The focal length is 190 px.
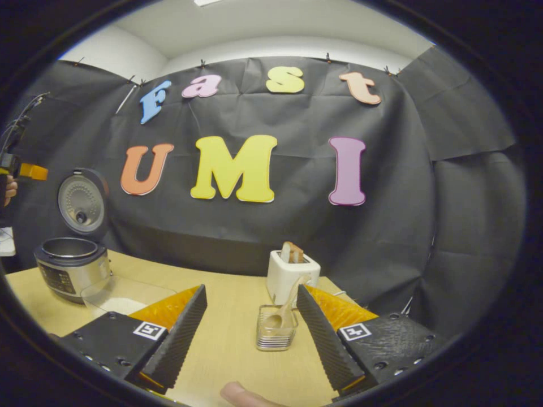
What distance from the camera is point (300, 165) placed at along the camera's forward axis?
717mm

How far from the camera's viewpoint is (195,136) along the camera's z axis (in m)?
0.791

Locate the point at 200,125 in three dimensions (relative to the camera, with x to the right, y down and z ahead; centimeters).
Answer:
(-33.0, -44.2, 79.5)

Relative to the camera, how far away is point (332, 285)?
25.76 inches

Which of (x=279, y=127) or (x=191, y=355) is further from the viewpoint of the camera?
(x=279, y=127)

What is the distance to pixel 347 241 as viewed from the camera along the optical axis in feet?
2.316

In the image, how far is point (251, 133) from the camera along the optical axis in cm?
75.6

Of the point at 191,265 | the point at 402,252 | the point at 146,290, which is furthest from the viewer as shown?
the point at 191,265

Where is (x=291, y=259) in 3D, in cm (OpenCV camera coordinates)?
(6.5, 19.6, 56.2)

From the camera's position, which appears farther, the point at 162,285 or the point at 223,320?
the point at 162,285

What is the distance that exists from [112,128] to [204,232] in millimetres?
1096

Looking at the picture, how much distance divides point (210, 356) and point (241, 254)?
0.512 metres

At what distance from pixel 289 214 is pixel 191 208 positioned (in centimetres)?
41.0

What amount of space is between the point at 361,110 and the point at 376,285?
34.80 inches

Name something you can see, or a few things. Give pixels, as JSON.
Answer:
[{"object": "clear chopstick holder", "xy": [276, 327]}]

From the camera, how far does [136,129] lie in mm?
847

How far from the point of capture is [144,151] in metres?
0.807

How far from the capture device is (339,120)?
28.41 inches
